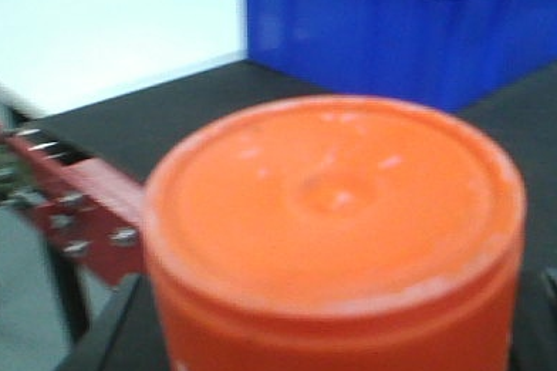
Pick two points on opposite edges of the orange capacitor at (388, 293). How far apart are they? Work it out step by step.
Actual span: about 4.1 cm
Edges: (154, 293), (515, 293)
Span in the image = 515 - 154 = 361 px
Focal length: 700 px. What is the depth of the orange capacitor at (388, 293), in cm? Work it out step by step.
Distance = focal length * actual span / span in the image = 700 * 4.1 / 361 = 8.0 cm
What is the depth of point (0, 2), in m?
1.285
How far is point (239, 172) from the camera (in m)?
0.090
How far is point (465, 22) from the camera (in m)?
0.779
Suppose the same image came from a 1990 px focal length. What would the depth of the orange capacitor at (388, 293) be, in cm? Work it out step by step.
Distance = focal length * actual span / span in the image = 1990 * 4.1 / 361 = 22.6 cm
